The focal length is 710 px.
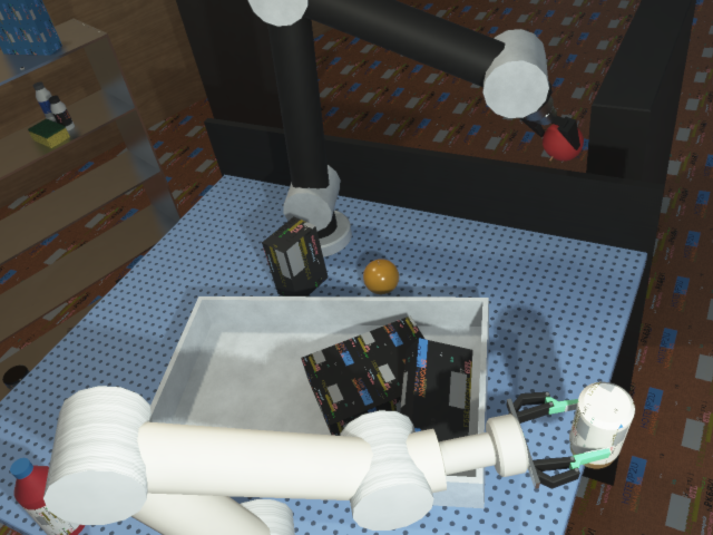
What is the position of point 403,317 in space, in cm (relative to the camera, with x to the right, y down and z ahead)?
(9.5, 10.0, 143.1)

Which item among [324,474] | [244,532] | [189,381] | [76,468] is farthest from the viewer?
[189,381]

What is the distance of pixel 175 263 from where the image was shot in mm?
1715

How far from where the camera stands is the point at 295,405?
1.34 meters

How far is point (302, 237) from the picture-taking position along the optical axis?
4.837 feet

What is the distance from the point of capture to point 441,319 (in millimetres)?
1418

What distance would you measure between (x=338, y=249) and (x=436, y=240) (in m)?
0.23

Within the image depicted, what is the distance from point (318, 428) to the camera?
1294 millimetres

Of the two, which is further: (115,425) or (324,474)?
(324,474)

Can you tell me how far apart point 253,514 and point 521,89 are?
799mm

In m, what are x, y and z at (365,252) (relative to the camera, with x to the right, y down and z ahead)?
(0.022, -0.035, 1.639)

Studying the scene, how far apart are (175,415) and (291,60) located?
2.328ft

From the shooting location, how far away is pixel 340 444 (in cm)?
84.9

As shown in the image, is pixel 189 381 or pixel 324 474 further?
pixel 189 381

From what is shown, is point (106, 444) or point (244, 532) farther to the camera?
point (244, 532)

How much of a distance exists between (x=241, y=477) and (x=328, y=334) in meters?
0.68

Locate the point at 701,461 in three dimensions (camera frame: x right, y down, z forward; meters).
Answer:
(1.033, 0.582, 2.122)

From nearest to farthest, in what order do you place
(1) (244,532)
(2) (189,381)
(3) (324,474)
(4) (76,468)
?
(4) (76,468)
(3) (324,474)
(1) (244,532)
(2) (189,381)

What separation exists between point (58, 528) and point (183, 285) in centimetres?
61.6

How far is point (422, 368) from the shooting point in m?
1.18

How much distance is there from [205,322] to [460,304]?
53.8 centimetres

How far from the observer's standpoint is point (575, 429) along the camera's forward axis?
0.89m

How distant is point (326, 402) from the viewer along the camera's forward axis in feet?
4.13
